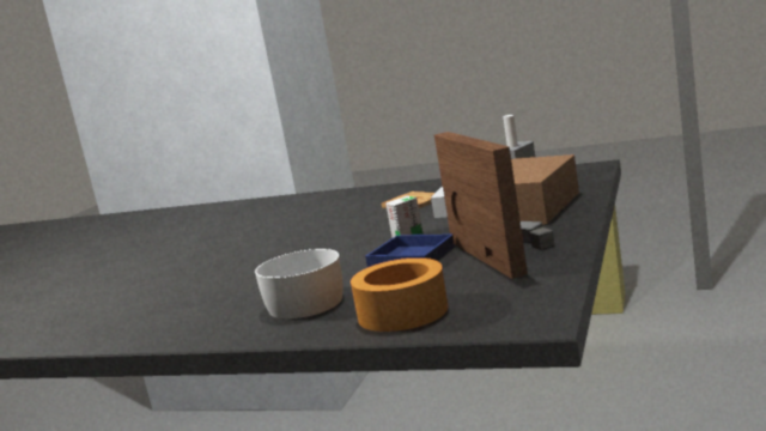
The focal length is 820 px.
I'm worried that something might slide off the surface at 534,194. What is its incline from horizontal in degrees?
90°

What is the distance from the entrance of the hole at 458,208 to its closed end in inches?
0.2 in

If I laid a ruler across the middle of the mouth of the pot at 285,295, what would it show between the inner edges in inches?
4.1 in

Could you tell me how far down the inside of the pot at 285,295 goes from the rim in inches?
2.0 in

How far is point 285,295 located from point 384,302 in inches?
5.9 in

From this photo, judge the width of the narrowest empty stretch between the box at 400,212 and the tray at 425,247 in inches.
0.9 in

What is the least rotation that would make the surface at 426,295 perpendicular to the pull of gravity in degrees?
90°

